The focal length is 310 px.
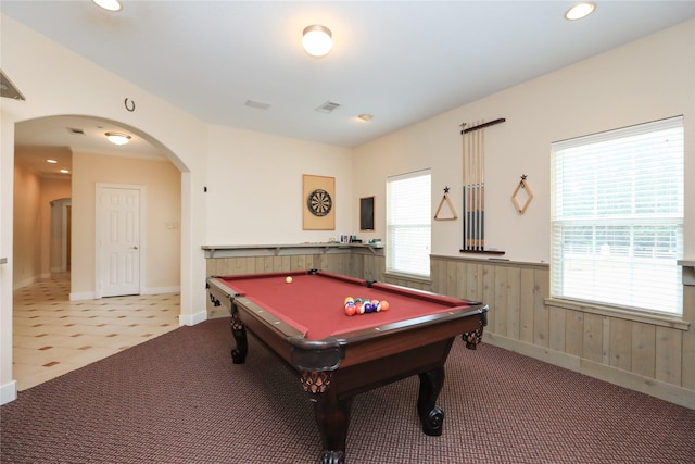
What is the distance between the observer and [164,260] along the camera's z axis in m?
6.32

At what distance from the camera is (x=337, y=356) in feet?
4.26

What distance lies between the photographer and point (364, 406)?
7.13ft

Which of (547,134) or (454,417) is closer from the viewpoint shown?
(454,417)

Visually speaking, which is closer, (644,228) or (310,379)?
(310,379)

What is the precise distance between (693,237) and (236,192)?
4.75m

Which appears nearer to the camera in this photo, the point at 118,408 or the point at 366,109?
the point at 118,408

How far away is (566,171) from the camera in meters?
2.89

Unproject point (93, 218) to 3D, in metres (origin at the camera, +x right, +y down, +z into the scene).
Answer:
(-4.65, -0.24, 5.76)

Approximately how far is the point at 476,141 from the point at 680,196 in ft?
5.90

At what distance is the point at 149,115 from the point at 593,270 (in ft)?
15.3

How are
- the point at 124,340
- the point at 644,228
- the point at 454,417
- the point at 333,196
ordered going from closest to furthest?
the point at 454,417 < the point at 644,228 < the point at 124,340 < the point at 333,196

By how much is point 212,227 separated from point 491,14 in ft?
12.9

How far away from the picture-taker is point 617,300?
2.58m

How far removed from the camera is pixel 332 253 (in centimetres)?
538

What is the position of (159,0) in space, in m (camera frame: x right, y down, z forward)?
(-1.22, -1.50, 2.03)

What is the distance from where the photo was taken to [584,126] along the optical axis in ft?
8.92

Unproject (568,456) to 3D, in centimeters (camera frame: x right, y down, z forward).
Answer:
(119, 121, 168)

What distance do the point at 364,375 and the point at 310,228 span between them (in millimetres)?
3814

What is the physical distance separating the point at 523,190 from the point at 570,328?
1347 mm

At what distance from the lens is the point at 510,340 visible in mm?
3271

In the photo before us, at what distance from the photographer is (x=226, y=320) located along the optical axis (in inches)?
172

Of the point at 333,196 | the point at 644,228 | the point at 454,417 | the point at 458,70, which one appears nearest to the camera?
the point at 454,417
